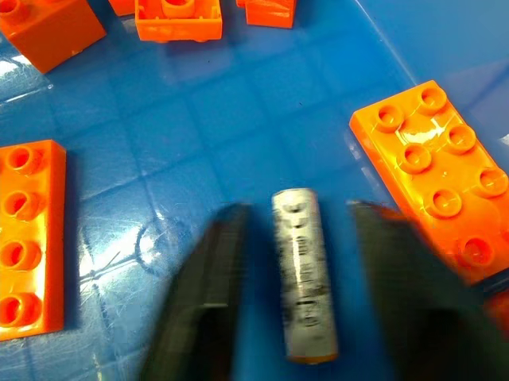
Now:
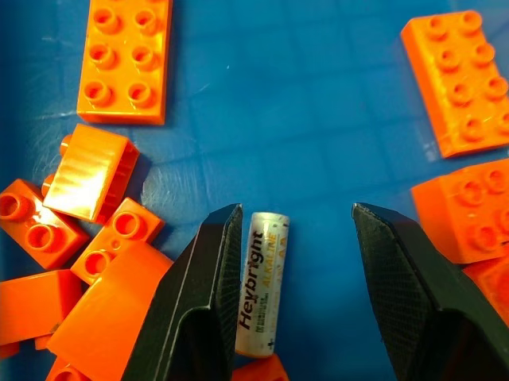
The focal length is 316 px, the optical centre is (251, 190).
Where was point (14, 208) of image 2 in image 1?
out of view
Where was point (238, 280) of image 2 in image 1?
on the gripper
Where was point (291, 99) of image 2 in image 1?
hidden
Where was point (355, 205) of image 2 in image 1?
on the gripper
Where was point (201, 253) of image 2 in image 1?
on the gripper
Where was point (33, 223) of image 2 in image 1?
out of view
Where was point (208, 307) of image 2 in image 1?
on the gripper
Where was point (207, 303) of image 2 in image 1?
on the gripper
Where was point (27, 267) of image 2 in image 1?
out of view
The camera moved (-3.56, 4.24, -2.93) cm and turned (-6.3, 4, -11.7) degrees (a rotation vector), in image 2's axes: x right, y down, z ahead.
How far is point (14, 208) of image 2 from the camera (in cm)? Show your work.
Same point in image 1: out of view, so can't triangulate
Estimated depth ≈ 10.3 cm
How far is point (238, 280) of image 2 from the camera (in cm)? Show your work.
Same point in image 1: it moves with the camera, so can't triangulate
Estimated depth ≈ 9.4 cm
